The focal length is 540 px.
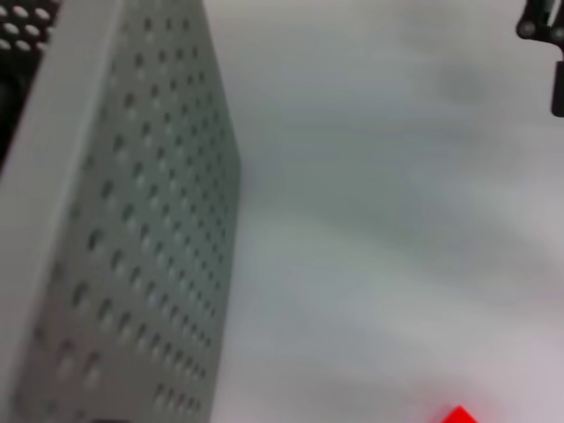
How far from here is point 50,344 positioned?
8.5 centimetres

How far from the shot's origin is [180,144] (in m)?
0.143

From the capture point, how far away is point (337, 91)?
0.260m

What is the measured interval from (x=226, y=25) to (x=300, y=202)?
0.111 meters

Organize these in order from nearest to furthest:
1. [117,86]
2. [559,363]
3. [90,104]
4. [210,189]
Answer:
[90,104], [117,86], [210,189], [559,363]

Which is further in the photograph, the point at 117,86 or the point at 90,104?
the point at 117,86

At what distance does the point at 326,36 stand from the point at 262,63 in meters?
0.036

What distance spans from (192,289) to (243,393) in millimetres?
68

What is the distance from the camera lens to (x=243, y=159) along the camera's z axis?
250 mm

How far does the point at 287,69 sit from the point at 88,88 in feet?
0.654

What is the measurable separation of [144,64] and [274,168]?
13.3cm

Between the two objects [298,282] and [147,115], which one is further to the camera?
[298,282]

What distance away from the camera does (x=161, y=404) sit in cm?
13.8

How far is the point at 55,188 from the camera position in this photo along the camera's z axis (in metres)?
0.073

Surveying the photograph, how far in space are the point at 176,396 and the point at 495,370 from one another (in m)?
0.122

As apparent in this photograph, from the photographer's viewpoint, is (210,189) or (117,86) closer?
(117,86)

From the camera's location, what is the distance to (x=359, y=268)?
223 mm

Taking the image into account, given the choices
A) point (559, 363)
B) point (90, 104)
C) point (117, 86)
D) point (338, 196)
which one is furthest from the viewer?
point (338, 196)

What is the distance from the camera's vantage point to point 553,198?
228mm

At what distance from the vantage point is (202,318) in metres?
0.172

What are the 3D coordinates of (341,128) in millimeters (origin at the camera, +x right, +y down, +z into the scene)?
(31, -41, 252)

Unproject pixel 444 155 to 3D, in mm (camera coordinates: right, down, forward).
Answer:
(75, -27, 241)

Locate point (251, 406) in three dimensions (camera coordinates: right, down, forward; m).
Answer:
(-0.009, 0.073, 0.205)
